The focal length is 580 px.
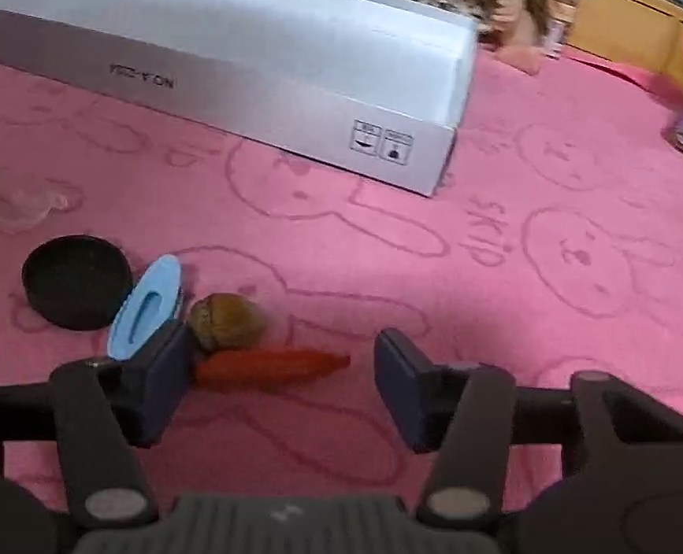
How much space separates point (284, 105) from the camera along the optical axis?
0.255m

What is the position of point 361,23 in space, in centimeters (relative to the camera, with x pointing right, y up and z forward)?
(1.8, 19.9, 43.2)

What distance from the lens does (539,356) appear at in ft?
0.672

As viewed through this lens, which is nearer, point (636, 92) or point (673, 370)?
point (673, 370)

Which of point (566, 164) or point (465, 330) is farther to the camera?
point (566, 164)

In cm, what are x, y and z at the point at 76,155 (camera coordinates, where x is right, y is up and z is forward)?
(-11.5, 5.1, 23.3)

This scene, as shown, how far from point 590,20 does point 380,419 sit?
51.9cm

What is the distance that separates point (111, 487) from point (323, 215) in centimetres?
18.7

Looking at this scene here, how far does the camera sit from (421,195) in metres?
0.268

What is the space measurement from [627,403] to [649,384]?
143mm

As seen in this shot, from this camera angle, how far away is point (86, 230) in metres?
0.201

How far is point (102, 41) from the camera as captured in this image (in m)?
0.254

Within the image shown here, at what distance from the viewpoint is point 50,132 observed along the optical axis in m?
0.241

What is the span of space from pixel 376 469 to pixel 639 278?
17.3 centimetres

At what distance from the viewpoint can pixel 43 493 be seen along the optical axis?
127 millimetres

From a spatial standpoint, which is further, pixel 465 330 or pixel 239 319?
pixel 465 330

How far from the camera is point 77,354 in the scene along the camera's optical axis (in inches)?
6.34

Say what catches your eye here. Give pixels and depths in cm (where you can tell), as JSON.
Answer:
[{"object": "blue oval lid", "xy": [147, 308], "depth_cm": 16.8}, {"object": "small clear cup", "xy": [13, 198]}, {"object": "walnut", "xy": [226, 320], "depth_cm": 16.8}]
